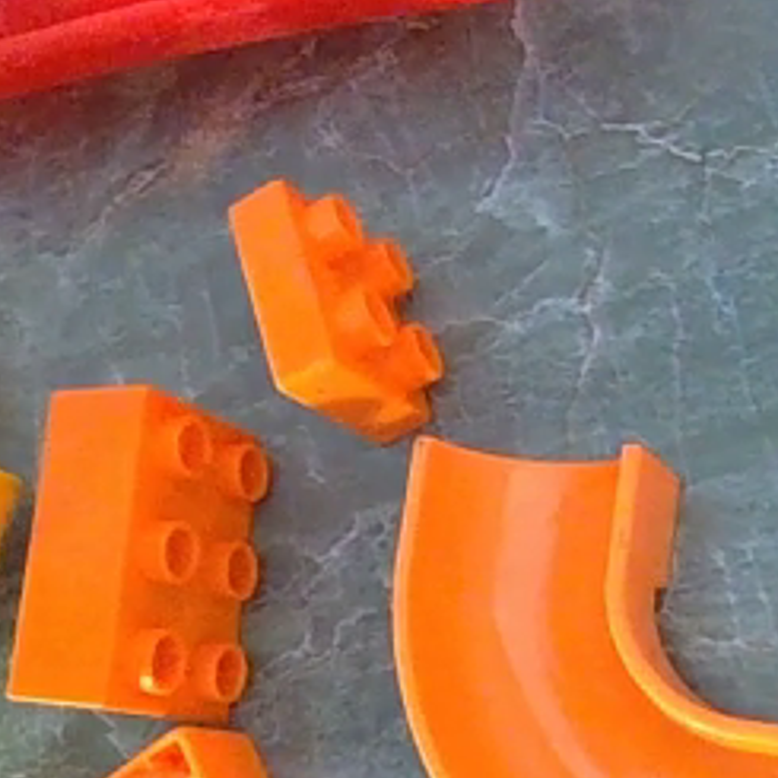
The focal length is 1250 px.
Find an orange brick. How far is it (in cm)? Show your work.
Position in the image: (144, 550)
Edges: (121, 709), (167, 394)
Apparent size = √((167 − 121)² + (709 − 394)²) = 318 px
Physical size ≈ 4.7 cm
Depth = focal length × physical size / apparent size = 1250 × 4.7 / 318 = 18.5 cm
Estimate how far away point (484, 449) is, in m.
0.19
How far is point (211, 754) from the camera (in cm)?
18.4
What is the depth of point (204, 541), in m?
0.19
